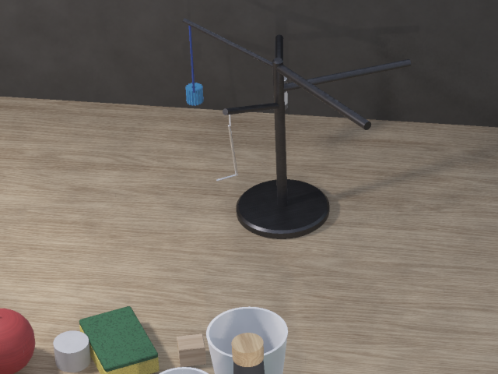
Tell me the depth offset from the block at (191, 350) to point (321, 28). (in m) Point (321, 28) sits 0.37 m further back.
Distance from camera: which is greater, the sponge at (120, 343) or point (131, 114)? Point (131, 114), it's more distant.
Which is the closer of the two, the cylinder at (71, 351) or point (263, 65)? It looks like the cylinder at (71, 351) is nearer.
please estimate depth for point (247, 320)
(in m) About 2.13 m.
